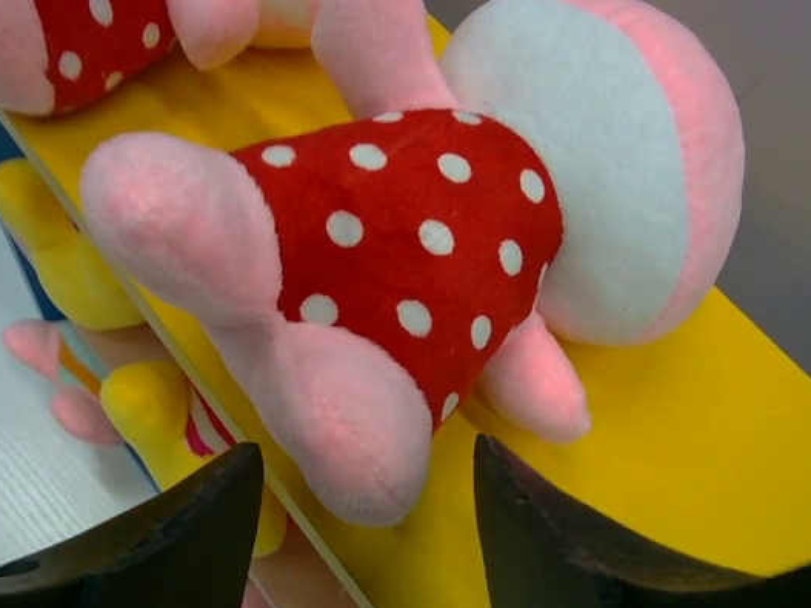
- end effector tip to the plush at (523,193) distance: 7.4 centimeters.
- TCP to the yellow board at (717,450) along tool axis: 3.5 centimeters.
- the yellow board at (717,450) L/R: Right.
